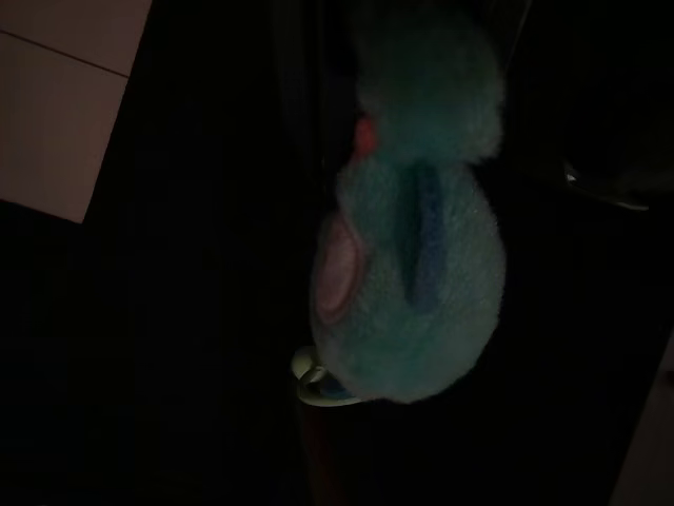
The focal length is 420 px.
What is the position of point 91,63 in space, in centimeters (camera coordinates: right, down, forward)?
(-38.4, -31.1, 64.3)

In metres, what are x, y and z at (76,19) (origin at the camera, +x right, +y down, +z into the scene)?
(-0.401, -0.375, 0.634)

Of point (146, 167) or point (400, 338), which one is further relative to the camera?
point (146, 167)

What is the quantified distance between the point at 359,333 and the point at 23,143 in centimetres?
75.6

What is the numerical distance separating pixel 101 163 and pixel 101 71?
0.462 ft

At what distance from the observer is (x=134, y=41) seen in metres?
0.643

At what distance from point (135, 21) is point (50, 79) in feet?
0.512

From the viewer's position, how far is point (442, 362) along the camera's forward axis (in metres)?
0.098

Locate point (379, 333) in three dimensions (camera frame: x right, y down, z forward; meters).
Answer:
(0.009, 0.015, 0.092)

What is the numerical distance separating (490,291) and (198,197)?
2.089 ft

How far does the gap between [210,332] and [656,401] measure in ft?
2.706

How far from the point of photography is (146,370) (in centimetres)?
70.4

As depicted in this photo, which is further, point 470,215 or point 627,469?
point 627,469

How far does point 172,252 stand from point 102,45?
13.14 inches

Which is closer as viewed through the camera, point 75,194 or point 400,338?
point 400,338

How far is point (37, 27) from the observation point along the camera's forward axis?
2.099 feet

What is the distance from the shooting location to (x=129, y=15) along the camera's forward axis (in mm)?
635

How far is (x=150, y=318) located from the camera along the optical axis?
2.269ft

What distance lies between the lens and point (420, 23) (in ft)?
0.270

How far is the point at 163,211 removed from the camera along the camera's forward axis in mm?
669

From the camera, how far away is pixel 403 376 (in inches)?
3.85
